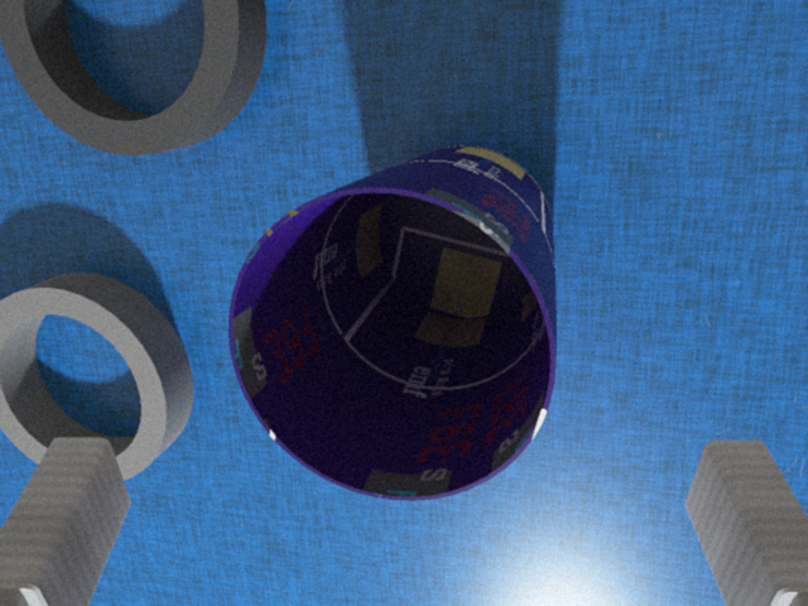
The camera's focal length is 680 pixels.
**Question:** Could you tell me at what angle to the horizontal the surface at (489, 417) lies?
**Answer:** 88°

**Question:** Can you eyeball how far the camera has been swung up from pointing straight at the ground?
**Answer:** 23°

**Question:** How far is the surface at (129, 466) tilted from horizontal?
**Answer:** 0°

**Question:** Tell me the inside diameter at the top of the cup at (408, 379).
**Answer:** 3.0 inches

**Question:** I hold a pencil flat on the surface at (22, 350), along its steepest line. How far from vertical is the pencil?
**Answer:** 0°

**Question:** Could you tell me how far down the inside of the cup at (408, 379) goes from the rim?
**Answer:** 4.7 inches

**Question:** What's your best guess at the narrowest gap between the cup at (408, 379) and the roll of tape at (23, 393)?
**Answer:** 4.3 inches

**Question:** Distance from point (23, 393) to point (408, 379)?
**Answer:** 8.7 inches

